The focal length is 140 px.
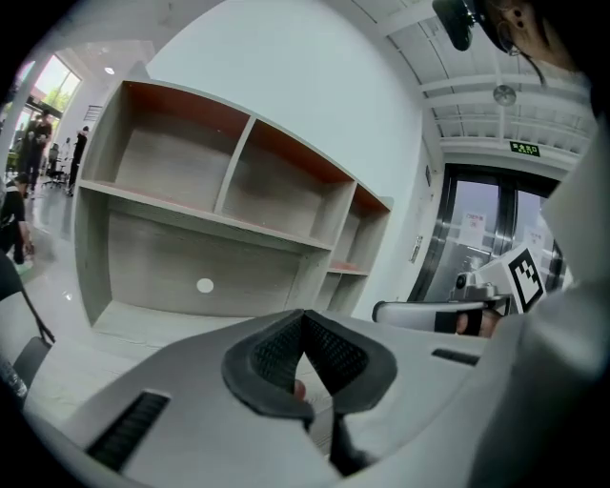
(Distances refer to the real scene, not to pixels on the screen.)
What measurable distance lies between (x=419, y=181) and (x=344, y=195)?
1252mm

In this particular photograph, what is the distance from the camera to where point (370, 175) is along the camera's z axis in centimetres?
61.8

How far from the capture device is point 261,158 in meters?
0.373

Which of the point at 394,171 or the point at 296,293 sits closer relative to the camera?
the point at 296,293

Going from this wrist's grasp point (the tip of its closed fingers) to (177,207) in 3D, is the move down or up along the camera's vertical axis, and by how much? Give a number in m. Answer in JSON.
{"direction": "up", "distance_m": 0.118}

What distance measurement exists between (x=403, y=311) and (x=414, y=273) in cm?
206.4

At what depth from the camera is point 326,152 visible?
46.5 cm

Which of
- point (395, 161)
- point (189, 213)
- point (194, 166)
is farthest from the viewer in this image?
point (395, 161)

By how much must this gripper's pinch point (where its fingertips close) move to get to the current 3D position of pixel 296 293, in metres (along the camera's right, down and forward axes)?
(-0.037, 0.134, 0.408)

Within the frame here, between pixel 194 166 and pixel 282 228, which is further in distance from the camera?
pixel 282 228

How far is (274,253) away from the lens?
0.474m

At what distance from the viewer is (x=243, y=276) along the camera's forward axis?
439 mm

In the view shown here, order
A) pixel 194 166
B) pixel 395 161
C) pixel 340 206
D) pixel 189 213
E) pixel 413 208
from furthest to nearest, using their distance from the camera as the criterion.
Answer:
pixel 413 208
pixel 395 161
pixel 340 206
pixel 194 166
pixel 189 213

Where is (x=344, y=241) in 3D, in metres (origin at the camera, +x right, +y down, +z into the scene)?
(0.183, -0.006, 0.648)

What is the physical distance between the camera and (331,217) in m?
0.451

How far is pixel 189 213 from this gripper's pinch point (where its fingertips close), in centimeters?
26.8

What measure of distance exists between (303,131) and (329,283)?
630 mm

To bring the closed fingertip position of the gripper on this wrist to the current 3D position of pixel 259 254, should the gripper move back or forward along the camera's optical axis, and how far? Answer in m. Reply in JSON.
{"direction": "forward", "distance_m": 0.338}

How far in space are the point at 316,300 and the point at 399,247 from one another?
2.883ft

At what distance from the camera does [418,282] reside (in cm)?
184.9

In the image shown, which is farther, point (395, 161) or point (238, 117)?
point (395, 161)

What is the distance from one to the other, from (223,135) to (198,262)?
14.12 inches

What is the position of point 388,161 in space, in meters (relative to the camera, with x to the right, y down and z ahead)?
(0.465, -0.454, 0.671)

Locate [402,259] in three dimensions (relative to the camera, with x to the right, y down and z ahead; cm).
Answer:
(93.1, 16.0, 120.8)

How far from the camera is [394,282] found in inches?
46.11

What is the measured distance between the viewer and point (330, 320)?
8.9cm

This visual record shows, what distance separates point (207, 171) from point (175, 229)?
17.4 centimetres
